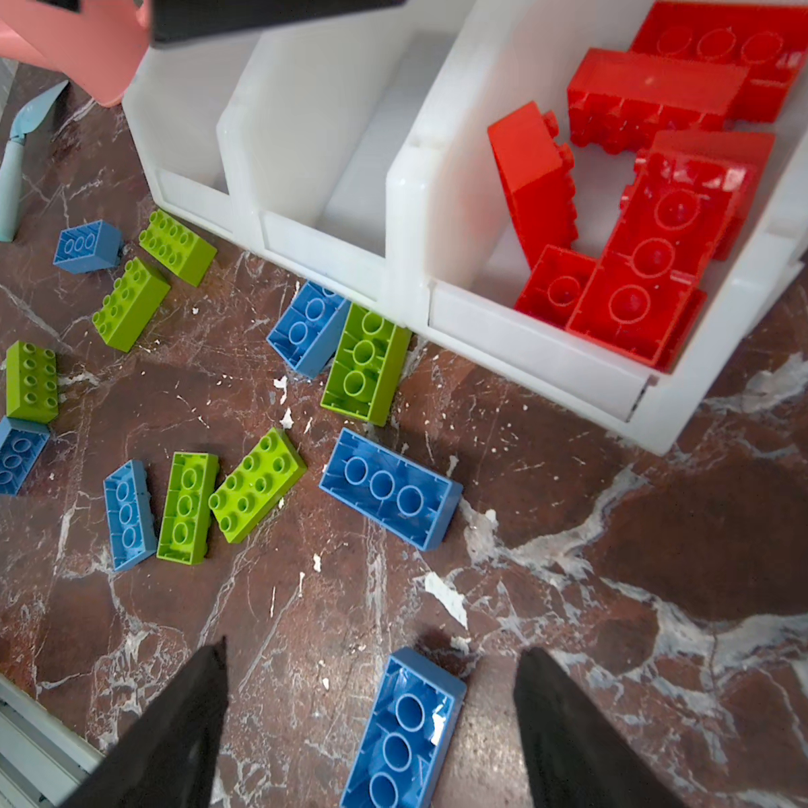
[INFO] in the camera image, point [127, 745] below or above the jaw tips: below
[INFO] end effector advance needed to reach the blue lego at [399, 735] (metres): 0.051
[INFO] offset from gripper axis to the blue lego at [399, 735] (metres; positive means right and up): [+0.017, -0.115]
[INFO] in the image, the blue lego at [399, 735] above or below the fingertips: below
